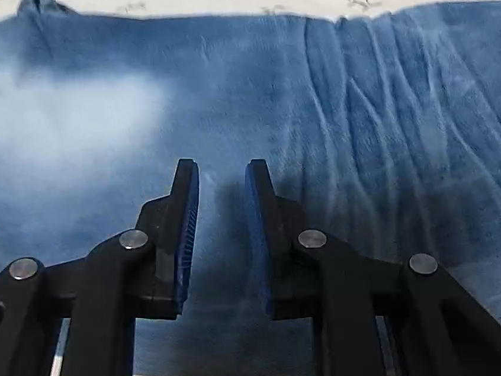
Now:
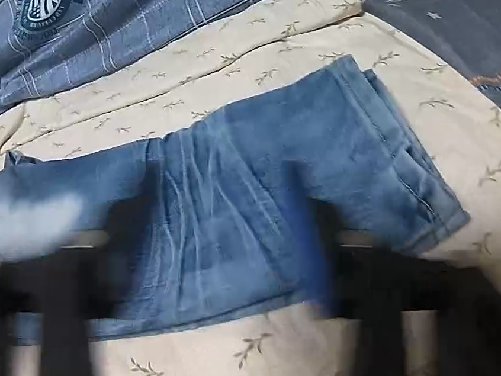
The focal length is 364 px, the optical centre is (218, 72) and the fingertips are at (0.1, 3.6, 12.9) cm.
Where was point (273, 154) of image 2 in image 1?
out of view
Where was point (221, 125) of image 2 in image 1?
[436, 25]
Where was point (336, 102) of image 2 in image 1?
out of view
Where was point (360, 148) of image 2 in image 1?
out of view
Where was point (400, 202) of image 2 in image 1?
out of view
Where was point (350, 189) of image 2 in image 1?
out of view
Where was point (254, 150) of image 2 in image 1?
[489, 76]
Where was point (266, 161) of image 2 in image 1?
out of view
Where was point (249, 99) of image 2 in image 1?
[465, 2]
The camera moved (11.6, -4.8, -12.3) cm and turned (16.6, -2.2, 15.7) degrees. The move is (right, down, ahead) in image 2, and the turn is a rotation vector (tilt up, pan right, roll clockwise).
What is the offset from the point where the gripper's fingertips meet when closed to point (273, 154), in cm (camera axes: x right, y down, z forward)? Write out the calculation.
Match in image 1: out of view, so can't triangulate
Depth by eye: about 25.1 cm
Right of the camera: about 3.9 cm
Down from the camera: about 5.8 cm
Offset = (right, down, depth) - fingertips = (3.9, 5.8, 25.1) - (0.1, 3.6, 12.9) = (3.8, 2.2, 12.2) cm
Would closing now pinch that exact spot? no
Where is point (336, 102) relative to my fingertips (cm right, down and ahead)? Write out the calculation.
Match in image 1: out of view, so can't triangulate
Depth by eye: about 25.8 cm
Right of the camera: about 8.7 cm
Down from the camera: about 2.2 cm
Offset = (right, down, depth) - fingertips = (8.7, 2.2, 25.8) - (0.1, 3.6, 12.9) = (8.6, -1.4, 12.9) cm
Would closing now pinch that exact spot? no
